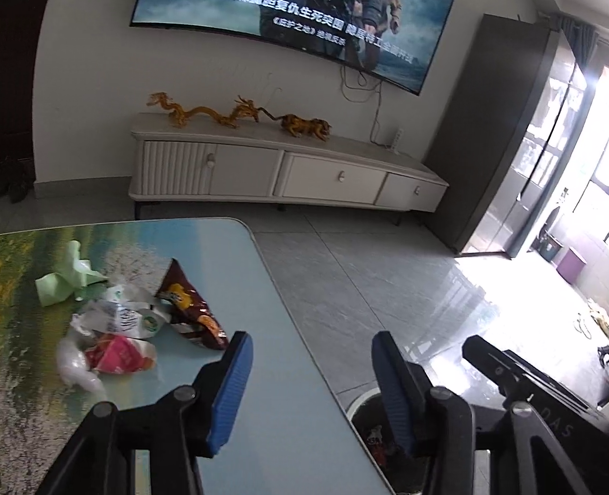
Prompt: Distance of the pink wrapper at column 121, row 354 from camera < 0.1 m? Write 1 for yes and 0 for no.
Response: 0

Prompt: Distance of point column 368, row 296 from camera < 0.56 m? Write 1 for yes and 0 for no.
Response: 0

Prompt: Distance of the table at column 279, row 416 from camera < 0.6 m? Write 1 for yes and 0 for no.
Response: 1

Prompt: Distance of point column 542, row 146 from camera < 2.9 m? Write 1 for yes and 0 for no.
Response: 1

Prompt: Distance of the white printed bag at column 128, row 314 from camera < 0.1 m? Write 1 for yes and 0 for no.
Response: 0

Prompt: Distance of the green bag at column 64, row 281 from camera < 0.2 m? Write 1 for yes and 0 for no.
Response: 0

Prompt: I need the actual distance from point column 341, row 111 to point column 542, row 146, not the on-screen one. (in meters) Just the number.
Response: 1.41

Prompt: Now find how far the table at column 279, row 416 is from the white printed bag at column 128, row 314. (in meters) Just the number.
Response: 0.17

